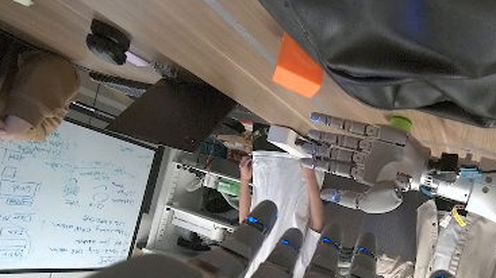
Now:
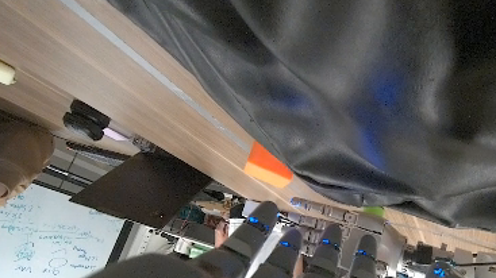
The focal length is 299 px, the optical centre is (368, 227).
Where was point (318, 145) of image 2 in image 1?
[353, 30]
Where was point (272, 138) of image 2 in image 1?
[306, 26]
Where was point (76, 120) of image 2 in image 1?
[99, 42]
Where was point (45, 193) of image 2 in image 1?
[77, 130]
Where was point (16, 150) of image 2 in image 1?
[45, 83]
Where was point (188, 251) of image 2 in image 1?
[216, 187]
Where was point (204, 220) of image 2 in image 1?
[227, 155]
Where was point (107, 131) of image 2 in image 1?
[129, 55]
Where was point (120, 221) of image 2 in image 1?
[150, 157]
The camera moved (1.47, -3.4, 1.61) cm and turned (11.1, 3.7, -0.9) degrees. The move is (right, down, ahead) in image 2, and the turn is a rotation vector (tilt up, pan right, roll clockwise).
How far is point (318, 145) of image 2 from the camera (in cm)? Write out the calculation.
In image 1: (353, 30)
Lens distortion: small, but non-square pixels can throw off triangulation
Estimated depth ~ 23.3 cm
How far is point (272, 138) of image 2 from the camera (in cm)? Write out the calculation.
In image 1: (306, 26)
Lens distortion: small, but non-square pixels can throw off triangulation
Estimated depth ~ 24.4 cm
